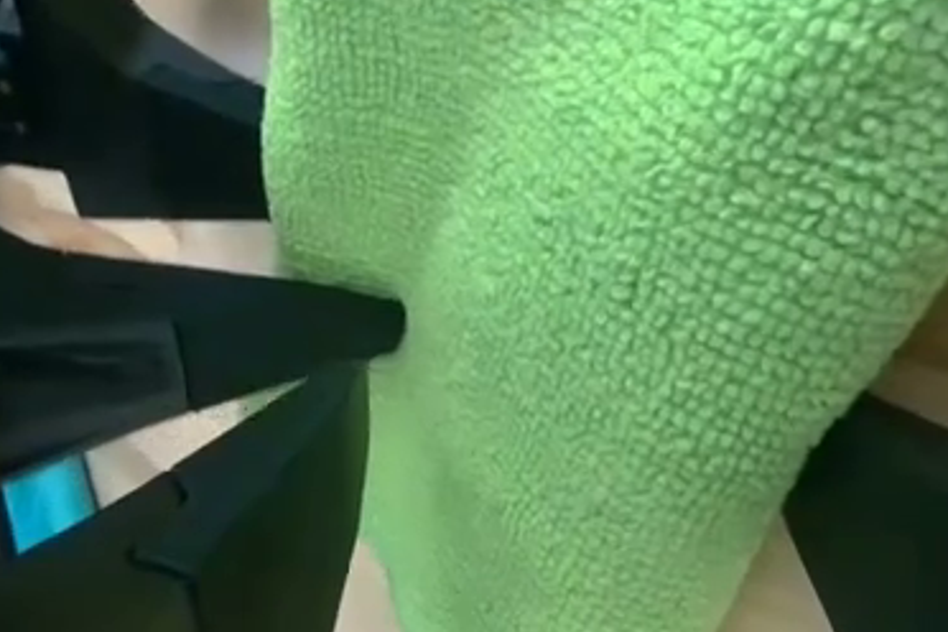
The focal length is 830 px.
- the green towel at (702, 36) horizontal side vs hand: Right.
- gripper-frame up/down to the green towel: Up: 4.6 cm.
